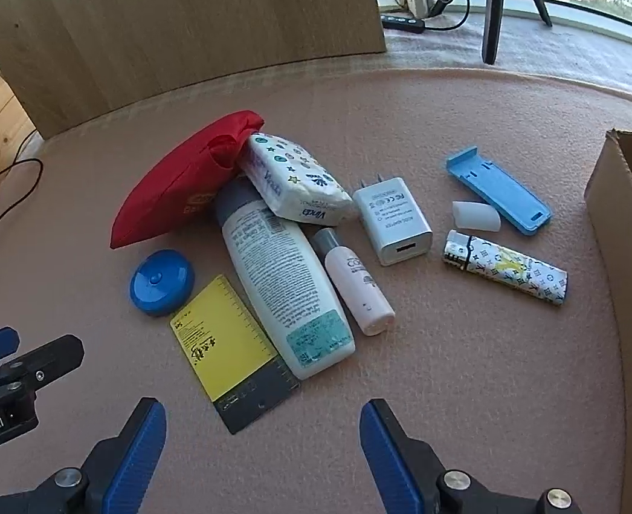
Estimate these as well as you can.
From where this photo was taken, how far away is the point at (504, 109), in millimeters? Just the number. 284
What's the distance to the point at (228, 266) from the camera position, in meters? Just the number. 0.253
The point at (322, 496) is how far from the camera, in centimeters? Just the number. 16.3
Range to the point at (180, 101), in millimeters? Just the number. 407
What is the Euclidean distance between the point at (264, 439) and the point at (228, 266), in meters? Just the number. 0.120
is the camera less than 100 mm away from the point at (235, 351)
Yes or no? No
